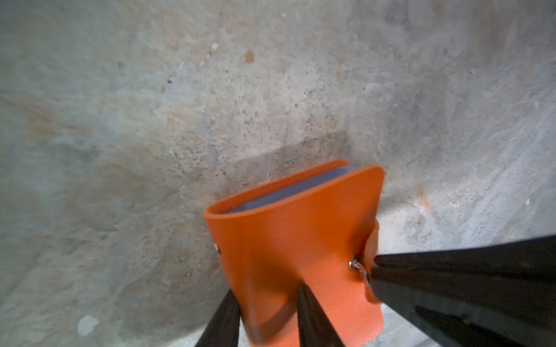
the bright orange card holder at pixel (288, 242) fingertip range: 4 centimetres
